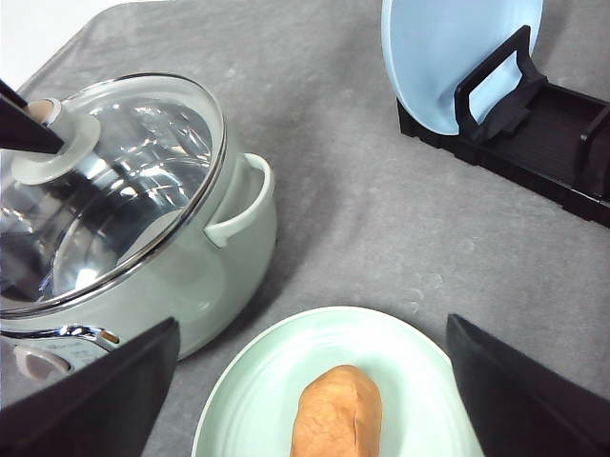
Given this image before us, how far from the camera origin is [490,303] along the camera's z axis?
1.116ft

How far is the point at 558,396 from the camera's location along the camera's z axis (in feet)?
0.269

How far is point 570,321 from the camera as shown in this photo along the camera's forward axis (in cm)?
31.8

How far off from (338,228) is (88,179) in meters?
0.259

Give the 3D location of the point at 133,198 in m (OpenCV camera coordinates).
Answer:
(-0.188, -0.030, 0.454)

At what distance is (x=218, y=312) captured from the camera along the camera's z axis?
1.121 ft

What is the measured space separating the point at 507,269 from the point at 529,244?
1.22 inches

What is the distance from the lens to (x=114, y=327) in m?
0.296

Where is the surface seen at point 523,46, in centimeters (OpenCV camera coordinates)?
(20.0, -17.2, 41.1)

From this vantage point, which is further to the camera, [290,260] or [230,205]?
[290,260]

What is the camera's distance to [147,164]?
44.5 cm

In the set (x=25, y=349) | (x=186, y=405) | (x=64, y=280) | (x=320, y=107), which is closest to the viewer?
(x=25, y=349)

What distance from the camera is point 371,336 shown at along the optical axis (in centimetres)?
33.7

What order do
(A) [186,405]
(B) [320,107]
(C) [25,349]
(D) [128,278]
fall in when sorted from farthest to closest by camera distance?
(B) [320,107], (A) [186,405], (C) [25,349], (D) [128,278]

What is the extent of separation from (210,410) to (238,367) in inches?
1.43

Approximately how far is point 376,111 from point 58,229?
0.361 metres

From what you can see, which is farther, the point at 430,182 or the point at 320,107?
the point at 320,107

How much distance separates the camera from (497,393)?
98 millimetres

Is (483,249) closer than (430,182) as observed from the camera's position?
Yes

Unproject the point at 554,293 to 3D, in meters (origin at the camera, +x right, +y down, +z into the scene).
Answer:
(0.185, 0.051, 0.332)

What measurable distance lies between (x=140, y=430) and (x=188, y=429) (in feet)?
0.901

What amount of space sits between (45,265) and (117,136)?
0.140 m

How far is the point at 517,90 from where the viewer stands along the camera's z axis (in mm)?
432
